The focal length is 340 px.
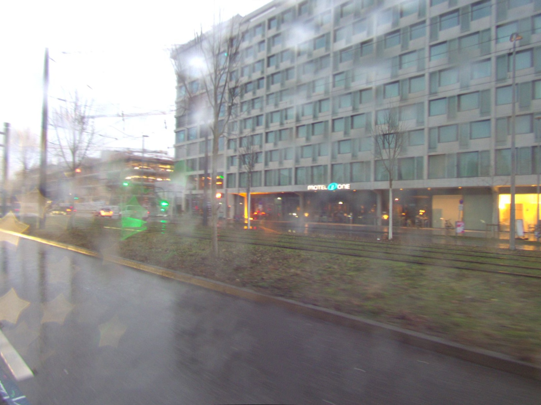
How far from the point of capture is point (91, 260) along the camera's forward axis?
8.80 m

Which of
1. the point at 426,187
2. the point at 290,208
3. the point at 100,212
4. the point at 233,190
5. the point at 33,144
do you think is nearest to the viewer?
the point at 33,144

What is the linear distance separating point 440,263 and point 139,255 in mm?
7650

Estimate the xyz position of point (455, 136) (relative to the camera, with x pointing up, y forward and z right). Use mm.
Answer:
(6400, 34093, 18302)

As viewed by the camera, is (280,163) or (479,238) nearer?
(479,238)

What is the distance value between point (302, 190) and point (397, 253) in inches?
1388

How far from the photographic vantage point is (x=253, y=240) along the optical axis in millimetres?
13855

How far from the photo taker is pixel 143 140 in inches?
1350

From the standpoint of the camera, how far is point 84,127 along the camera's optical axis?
1494 cm

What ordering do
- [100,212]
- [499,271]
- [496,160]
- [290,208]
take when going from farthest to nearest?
[290,208] → [100,212] → [496,160] → [499,271]

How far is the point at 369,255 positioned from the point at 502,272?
3.28m

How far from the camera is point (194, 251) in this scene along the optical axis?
10.2 metres

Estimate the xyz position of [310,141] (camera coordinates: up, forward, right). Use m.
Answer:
(7.94, 45.20, 5.33)

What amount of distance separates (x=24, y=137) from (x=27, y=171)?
7.22ft

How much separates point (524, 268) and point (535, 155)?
91.6 ft

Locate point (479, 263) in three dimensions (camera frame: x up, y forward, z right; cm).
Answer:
(-151, 870, 527)

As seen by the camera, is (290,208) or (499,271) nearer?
(499,271)

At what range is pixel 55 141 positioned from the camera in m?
14.5

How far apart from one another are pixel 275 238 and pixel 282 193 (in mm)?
35551

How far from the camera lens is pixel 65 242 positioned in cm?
1179

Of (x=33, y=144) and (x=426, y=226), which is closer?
(x=33, y=144)

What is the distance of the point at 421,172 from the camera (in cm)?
3574

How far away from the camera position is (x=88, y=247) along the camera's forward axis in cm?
1046
